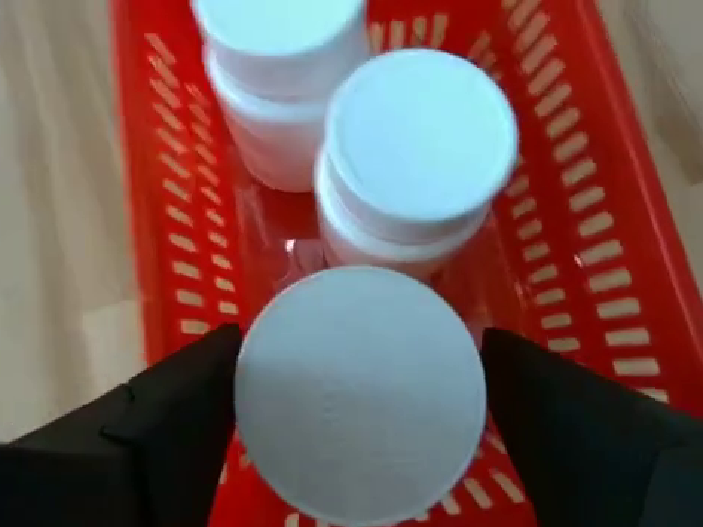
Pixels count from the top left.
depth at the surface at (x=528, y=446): 89 millimetres
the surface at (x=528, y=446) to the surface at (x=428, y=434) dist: 23 millimetres
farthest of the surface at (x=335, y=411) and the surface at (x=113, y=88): The surface at (x=113, y=88)
